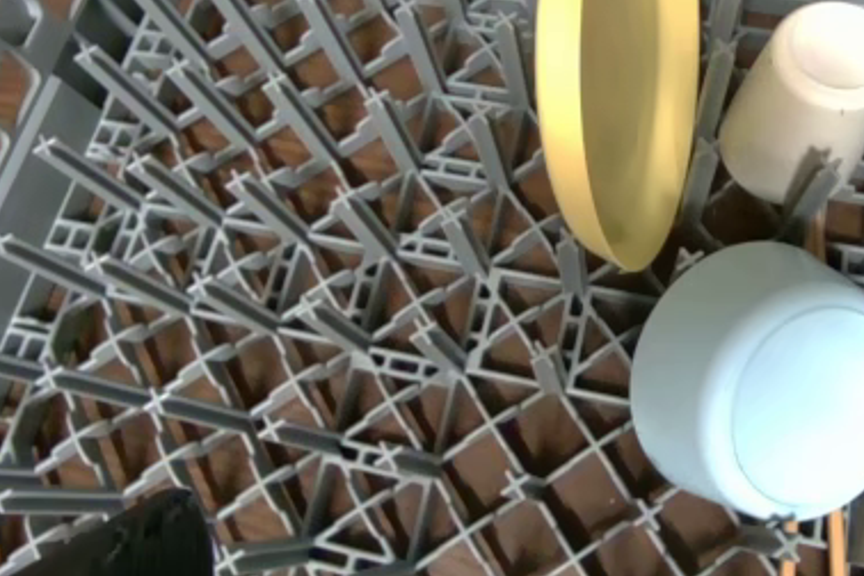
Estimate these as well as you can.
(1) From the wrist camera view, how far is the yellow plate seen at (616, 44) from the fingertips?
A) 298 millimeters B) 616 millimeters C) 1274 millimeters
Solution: A
